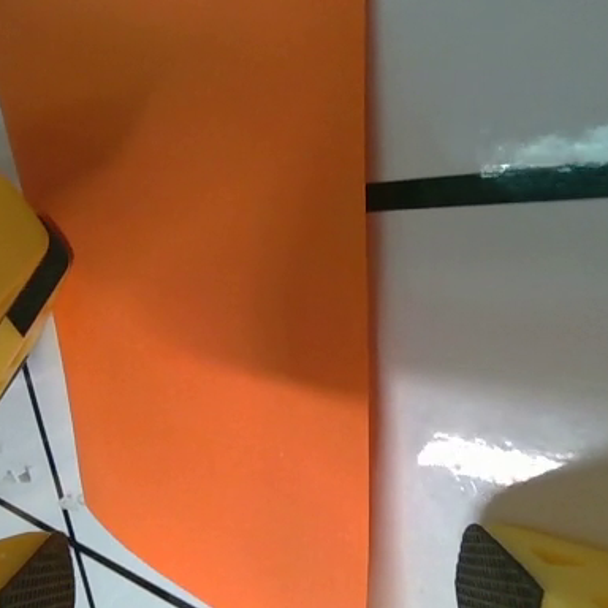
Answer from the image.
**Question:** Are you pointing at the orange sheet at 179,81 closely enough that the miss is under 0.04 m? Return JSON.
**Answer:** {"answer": false}

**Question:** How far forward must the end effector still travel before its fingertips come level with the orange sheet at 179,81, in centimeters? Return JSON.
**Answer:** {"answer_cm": 4.3}

